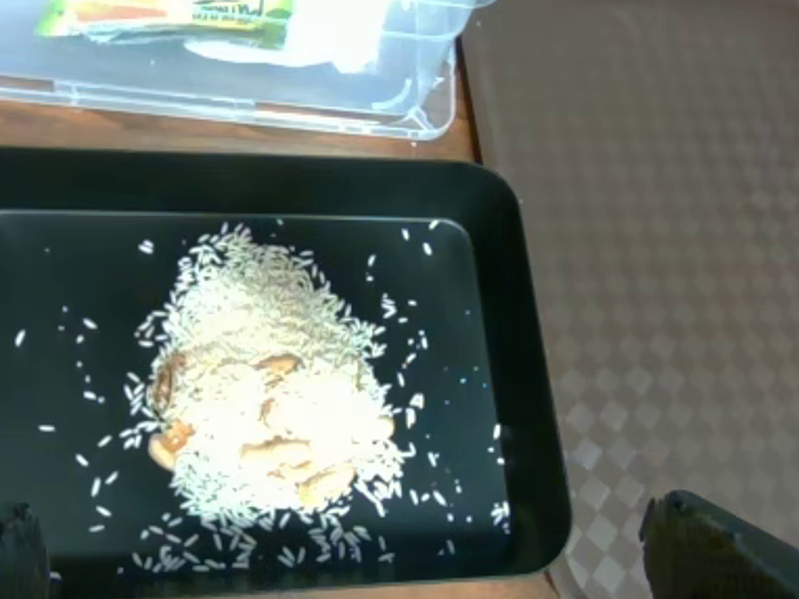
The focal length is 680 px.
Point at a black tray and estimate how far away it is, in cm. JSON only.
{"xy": [44, 216], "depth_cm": 32.7}
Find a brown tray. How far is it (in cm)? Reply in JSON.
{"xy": [768, 290], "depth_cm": 37.2}
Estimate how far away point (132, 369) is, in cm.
30.4
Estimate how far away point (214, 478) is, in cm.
29.0
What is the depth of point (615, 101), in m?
0.409
